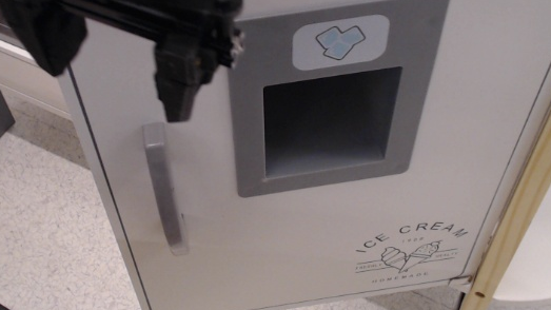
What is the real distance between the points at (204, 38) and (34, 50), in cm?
7.8
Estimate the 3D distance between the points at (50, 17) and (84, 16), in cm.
2.3
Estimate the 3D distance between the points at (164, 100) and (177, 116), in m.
0.010
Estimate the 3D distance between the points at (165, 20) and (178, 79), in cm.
2.1
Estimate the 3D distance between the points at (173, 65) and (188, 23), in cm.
1.6
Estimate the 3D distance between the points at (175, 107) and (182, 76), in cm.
2.4
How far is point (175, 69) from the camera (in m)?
0.219
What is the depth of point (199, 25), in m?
0.212
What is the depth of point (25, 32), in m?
0.243
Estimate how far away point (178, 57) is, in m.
0.212
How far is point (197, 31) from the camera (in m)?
0.212
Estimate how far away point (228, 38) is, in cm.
21.6
